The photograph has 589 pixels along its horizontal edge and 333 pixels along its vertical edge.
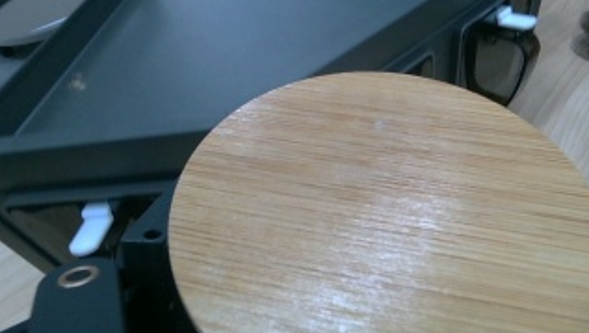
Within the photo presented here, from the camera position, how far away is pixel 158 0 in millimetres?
301

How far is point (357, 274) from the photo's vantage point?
0.061 metres

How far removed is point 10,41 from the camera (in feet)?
4.325

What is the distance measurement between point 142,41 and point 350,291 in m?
0.247

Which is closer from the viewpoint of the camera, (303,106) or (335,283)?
(335,283)

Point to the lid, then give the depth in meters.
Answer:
[389, 227], 0.066 meters

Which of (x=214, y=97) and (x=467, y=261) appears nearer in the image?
(x=467, y=261)

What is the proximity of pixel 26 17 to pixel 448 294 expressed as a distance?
152.7 cm

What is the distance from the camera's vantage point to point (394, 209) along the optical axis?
6.8 centimetres

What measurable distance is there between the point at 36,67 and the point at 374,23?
0.607 feet

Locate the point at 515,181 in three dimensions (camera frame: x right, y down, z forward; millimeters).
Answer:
(39, 3, 69)

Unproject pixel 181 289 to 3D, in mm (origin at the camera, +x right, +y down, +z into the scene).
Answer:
(-17, 19, 63)

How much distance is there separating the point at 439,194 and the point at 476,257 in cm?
1.2

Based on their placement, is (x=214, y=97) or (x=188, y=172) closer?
(x=188, y=172)

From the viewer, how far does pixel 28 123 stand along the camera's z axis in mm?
218

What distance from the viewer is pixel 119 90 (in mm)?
227

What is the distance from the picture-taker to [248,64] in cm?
22.3

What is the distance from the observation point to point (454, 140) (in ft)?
0.247
